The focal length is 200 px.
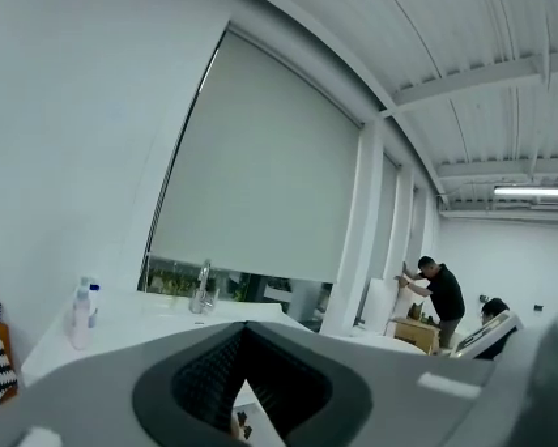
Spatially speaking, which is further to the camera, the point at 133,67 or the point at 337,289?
the point at 337,289

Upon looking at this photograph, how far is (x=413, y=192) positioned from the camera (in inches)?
127.03

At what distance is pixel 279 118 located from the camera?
1299mm

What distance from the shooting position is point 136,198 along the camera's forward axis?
2.134ft

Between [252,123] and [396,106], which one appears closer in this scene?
[252,123]

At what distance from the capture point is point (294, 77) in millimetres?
1403

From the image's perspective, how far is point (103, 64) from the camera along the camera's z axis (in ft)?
1.648

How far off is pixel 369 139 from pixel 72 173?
233.9 centimetres

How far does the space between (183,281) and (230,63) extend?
1.387 m

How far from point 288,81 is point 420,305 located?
374.5 centimetres

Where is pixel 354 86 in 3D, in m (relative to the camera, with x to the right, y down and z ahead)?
(0.748, -1.267, 1.629)

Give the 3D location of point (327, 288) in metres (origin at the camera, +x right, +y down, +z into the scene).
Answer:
(0.547, 0.712, 2.137)

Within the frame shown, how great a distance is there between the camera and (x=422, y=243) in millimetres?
3025

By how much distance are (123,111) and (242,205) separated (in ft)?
2.531

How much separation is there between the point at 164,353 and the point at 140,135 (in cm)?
88.2

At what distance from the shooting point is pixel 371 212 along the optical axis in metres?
1.841

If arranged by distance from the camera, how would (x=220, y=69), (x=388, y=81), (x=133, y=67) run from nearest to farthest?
(x=133, y=67), (x=220, y=69), (x=388, y=81)

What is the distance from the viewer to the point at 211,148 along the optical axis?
100.4 centimetres

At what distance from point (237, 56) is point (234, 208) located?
104.2cm

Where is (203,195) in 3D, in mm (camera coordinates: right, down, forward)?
(-398, -152, 984)

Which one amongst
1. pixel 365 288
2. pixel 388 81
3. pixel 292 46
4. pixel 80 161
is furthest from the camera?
pixel 365 288

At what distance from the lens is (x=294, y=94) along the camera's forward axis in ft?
4.581

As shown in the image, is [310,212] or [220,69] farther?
[310,212]
